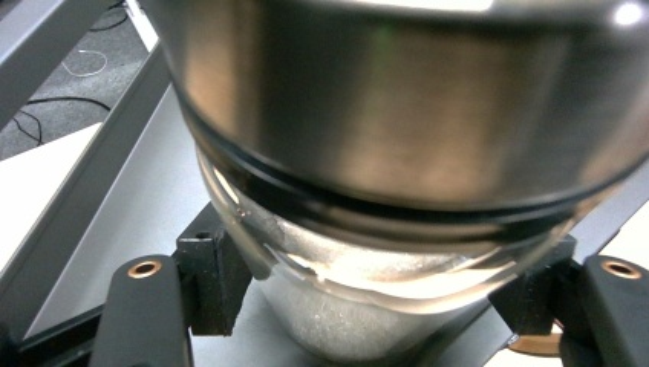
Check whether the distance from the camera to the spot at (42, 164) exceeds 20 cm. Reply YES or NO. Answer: YES
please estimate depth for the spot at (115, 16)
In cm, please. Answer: 157.4 cm
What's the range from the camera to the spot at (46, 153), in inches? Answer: 11.0 in
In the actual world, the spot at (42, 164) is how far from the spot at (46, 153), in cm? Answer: 1.3 cm
